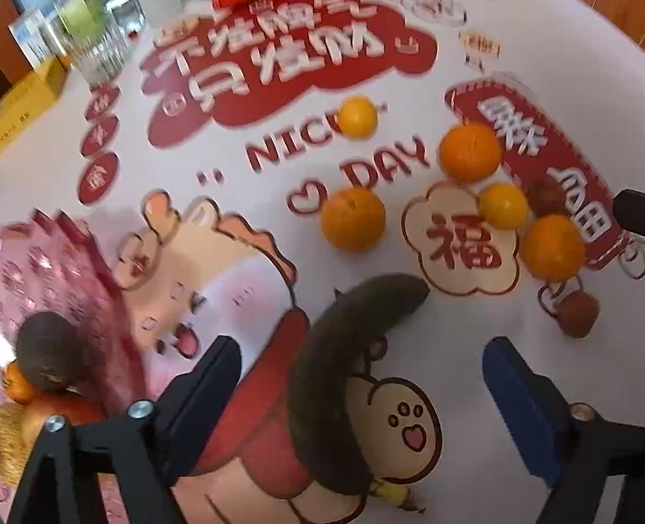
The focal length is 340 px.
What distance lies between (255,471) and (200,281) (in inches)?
5.05

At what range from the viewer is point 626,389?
15.9cm

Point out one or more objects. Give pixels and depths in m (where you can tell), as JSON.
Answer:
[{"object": "dark round fruit", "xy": [51, 345]}, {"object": "blackened banana", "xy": [338, 373], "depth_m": 0.170}, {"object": "pink plate", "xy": [1, 262]}]

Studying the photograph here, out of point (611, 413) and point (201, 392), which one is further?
point (611, 413)

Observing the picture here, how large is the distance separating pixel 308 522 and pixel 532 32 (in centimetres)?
57.0

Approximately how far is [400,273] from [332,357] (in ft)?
0.207

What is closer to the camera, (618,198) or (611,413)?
(618,198)

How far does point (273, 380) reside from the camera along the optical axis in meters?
0.194

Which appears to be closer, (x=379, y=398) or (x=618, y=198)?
(x=618, y=198)

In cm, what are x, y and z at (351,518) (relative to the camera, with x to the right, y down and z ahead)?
(1.3, 15.1, 15.8)

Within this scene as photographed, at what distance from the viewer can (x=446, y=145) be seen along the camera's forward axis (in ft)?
0.700

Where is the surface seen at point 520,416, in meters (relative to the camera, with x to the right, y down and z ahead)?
(0.054, 0.044, 0.076)

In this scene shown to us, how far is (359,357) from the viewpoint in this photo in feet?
0.638

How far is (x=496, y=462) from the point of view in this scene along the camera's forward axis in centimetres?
16.0

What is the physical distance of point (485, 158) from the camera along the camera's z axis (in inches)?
7.86

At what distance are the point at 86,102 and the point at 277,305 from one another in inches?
15.44

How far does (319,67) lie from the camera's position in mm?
296

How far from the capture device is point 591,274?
7.65 inches
